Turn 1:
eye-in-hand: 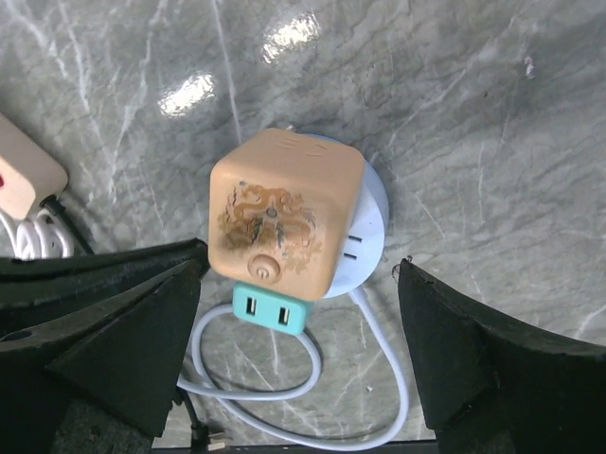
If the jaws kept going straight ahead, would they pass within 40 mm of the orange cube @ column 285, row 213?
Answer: yes
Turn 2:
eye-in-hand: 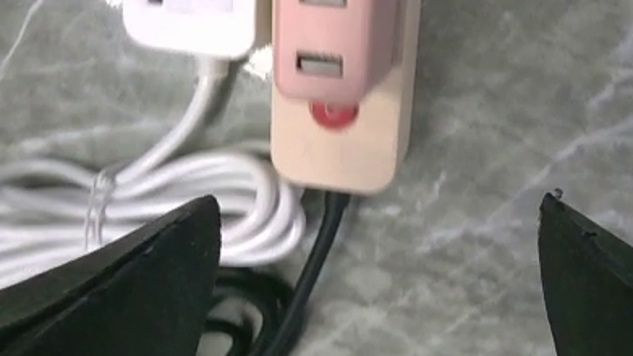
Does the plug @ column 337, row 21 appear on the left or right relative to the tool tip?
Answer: left
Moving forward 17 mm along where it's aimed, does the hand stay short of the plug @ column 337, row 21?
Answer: yes
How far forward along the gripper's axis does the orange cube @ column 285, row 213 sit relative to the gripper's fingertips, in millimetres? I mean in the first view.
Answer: 15
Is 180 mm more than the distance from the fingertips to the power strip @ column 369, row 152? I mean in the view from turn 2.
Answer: yes
